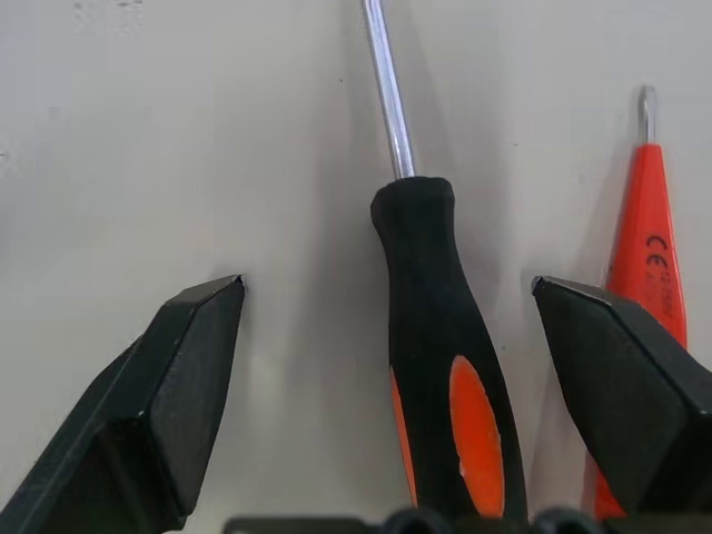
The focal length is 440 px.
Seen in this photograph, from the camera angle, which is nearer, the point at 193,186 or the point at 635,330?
the point at 635,330

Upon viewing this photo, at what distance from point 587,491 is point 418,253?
0.067 meters

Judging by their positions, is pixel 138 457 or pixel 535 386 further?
pixel 535 386

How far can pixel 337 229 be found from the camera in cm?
10.5

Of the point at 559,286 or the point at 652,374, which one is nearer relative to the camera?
the point at 652,374

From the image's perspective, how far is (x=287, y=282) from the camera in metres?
0.103

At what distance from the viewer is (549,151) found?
0.368ft

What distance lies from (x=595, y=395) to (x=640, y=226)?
0.054m

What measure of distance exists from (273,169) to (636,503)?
0.096 metres

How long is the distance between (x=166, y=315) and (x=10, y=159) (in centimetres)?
6.7

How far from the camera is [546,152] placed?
0.112 meters

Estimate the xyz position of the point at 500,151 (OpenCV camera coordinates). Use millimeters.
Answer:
(37, -30, 111)

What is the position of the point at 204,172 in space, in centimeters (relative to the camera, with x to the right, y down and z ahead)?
(-3.6, -2.3, 10.5)

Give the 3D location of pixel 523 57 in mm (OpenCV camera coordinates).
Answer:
(44, -56, 115)

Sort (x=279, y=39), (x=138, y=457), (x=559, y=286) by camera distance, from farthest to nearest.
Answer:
(x=279, y=39) > (x=559, y=286) > (x=138, y=457)

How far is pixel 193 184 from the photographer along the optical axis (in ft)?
0.343

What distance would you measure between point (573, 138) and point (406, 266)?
0.059 meters

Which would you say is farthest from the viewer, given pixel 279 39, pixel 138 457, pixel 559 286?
pixel 279 39

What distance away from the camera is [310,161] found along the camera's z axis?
0.350 feet

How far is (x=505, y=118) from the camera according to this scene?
0.112 metres

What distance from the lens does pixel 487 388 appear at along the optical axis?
0.086m

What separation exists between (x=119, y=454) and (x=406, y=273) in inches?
2.42

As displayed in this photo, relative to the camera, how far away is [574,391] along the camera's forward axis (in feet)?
0.275
